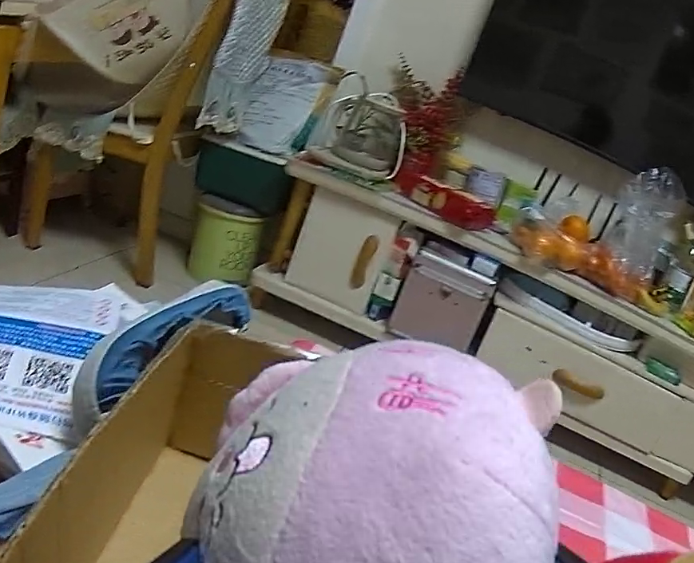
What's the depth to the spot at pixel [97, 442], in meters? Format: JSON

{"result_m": 0.214}

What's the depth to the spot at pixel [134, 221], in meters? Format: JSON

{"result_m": 1.755}

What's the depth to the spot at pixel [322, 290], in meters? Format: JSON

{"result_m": 1.469}

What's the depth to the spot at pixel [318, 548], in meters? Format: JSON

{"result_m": 0.095}

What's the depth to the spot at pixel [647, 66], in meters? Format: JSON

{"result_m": 1.293}

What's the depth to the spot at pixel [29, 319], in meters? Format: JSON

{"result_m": 0.580}

